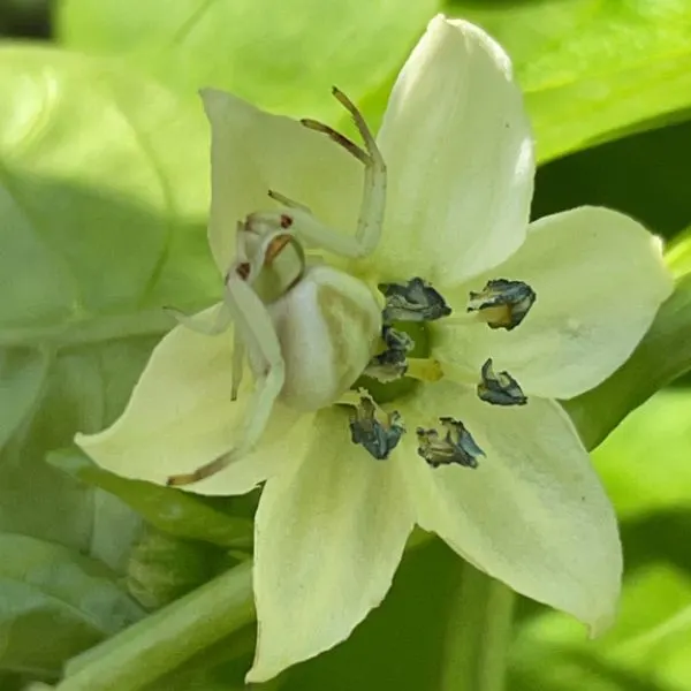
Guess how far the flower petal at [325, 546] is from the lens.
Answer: Estimated at 7.4 cm.
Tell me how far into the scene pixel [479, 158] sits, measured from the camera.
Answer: Looks like 7.6 cm.
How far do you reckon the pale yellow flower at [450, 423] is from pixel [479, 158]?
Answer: Just about 1.0 cm.
